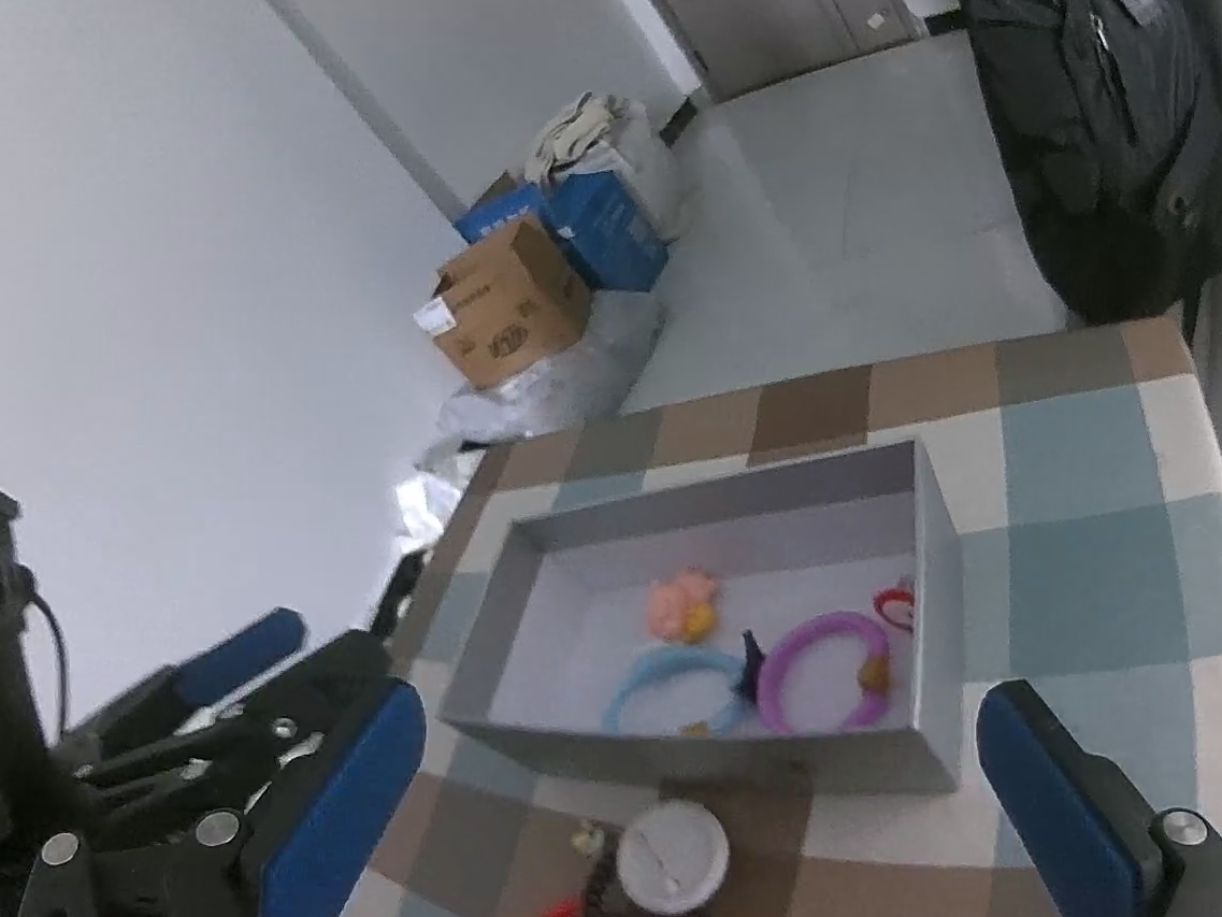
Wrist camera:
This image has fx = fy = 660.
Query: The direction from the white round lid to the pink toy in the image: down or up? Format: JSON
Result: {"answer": "up"}
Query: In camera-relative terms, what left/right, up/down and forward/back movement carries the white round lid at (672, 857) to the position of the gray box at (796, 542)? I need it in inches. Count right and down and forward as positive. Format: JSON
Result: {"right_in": 1.8, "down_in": -4.1, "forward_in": 2.1}
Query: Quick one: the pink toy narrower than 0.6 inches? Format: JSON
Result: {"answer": false}
